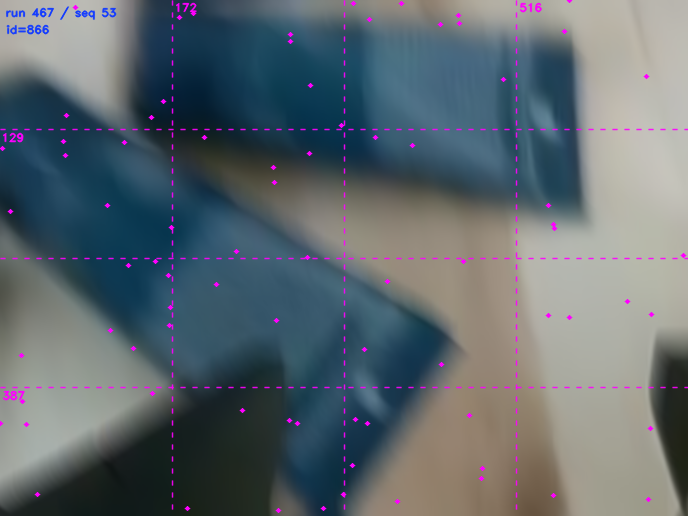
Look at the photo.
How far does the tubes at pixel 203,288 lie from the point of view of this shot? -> I'd say 16.2cm.
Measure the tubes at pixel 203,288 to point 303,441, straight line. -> Somewhere around 3.7cm.
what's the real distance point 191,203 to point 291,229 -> ~2.7cm
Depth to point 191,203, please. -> It's roughly 16.5cm from the lens.
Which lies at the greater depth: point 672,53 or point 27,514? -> Point 672,53 is more distant.
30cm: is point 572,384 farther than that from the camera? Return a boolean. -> false
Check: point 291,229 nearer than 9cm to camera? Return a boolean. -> false
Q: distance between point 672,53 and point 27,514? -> My estimate is 19.5cm.
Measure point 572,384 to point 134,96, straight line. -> About 12.0cm.
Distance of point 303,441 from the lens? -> Approximately 16.0cm.
